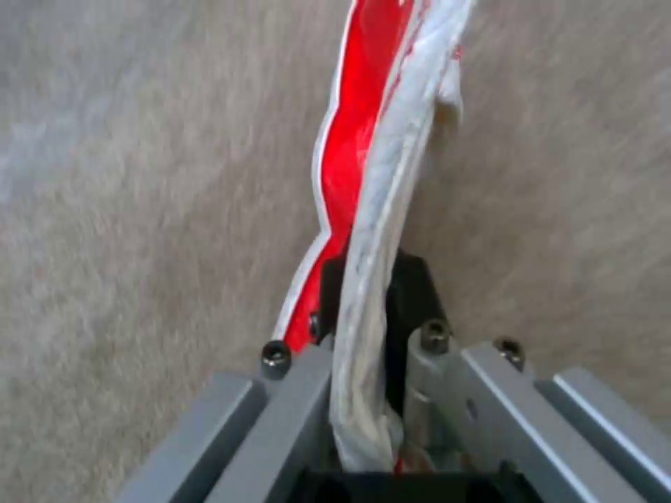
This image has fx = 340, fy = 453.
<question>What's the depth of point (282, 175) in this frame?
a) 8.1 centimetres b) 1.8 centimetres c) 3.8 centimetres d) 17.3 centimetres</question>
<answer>d)</answer>
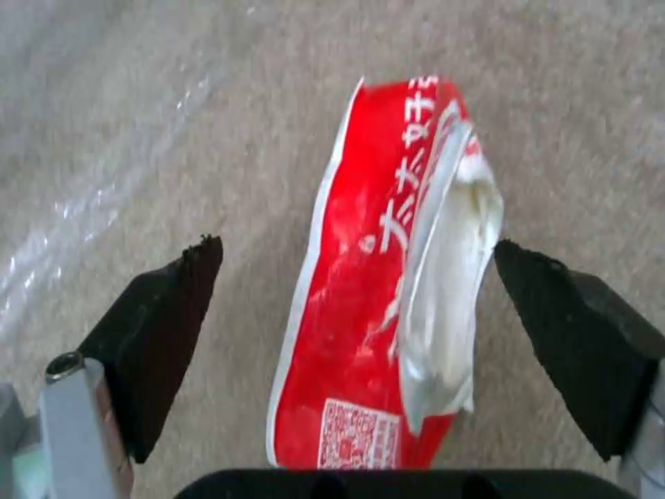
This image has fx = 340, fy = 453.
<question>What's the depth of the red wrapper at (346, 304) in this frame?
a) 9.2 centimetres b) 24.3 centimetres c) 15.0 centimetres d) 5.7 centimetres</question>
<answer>c)</answer>
